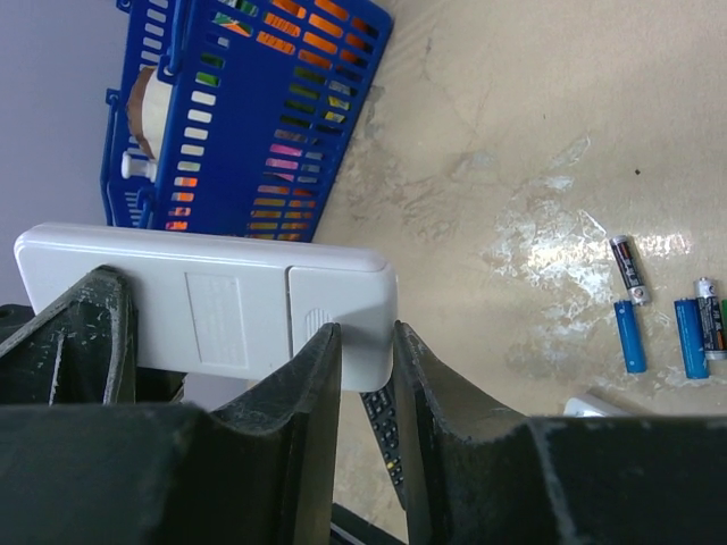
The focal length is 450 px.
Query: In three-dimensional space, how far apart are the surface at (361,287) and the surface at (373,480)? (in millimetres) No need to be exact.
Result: Roughly 385 millimeters.
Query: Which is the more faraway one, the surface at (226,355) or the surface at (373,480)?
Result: The surface at (373,480).
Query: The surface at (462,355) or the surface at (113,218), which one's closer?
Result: The surface at (462,355).
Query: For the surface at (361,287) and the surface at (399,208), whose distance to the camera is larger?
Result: The surface at (399,208).
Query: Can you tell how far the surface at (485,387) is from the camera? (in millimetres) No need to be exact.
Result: Roughly 353 millimeters.
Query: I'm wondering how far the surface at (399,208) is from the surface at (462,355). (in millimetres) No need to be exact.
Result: Roughly 157 millimeters.
